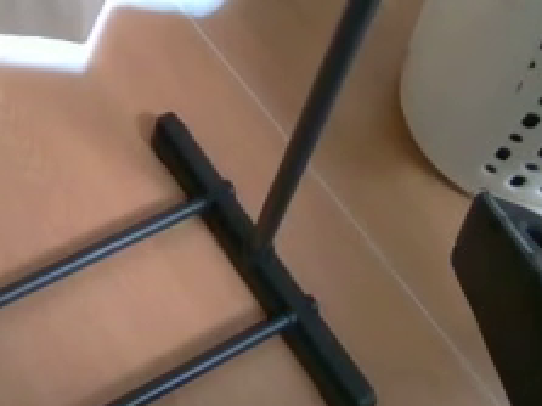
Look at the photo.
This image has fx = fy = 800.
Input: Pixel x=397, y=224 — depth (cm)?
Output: 95.5 cm.
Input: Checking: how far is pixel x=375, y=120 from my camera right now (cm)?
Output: 103.2 cm.
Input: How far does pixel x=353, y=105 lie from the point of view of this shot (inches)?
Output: 40.8 in.
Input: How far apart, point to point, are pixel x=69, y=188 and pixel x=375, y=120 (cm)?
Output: 38.9 cm.
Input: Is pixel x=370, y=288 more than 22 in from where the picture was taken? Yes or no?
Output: Yes.
